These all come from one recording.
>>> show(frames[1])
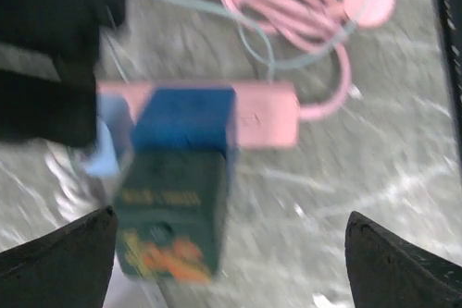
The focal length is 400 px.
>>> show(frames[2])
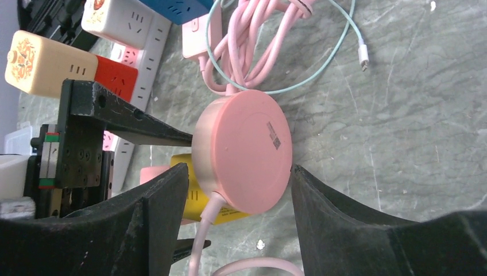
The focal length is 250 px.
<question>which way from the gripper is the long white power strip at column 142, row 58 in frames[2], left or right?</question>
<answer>Left.</answer>
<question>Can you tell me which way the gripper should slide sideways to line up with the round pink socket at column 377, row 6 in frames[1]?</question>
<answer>Right.</answer>
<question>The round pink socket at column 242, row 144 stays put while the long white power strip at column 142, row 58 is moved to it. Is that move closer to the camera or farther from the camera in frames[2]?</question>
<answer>Closer.</answer>
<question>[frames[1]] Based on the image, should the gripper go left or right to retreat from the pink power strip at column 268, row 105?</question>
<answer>Left.</answer>
